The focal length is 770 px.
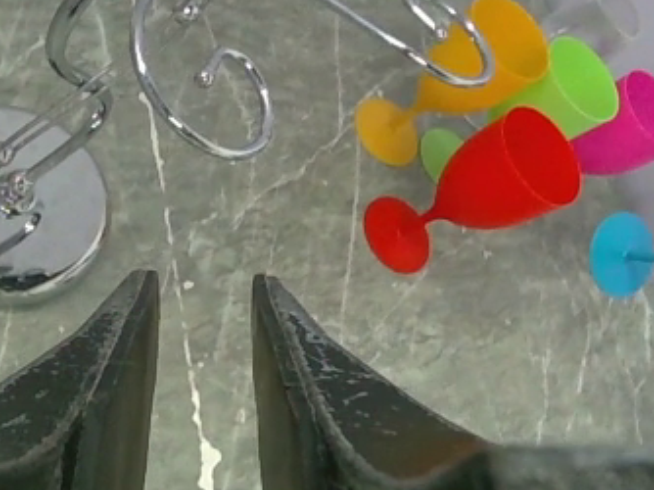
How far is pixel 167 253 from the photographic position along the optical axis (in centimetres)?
57.1

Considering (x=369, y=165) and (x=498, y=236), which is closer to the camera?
(x=369, y=165)

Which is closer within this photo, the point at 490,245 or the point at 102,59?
the point at 102,59

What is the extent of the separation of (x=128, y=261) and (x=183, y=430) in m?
0.126

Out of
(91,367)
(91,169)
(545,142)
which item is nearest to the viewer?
(91,367)

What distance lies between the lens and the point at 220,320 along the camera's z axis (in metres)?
0.578

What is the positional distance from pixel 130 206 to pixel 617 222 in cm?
41.8

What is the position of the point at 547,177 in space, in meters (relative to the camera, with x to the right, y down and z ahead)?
(0.170, -0.054, 0.629)

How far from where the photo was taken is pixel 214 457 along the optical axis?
537 mm

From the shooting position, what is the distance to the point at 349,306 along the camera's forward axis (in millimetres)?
655

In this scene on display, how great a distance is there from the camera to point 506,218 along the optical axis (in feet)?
1.993

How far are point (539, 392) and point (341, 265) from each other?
231mm

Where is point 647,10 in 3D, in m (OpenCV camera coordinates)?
(0.388, -0.288, 0.979)

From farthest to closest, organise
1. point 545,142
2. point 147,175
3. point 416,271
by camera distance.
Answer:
1. point 416,271
2. point 545,142
3. point 147,175

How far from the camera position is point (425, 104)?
2.277 feet

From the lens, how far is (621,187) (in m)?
0.965

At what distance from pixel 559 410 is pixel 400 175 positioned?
0.261 m

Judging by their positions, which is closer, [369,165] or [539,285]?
[369,165]

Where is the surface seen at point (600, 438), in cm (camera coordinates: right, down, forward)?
(25.2, 17.9, 77.4)

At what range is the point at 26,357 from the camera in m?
0.482

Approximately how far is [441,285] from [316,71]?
23.3cm

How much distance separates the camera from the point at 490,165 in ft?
1.908

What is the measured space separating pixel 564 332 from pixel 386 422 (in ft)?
2.463
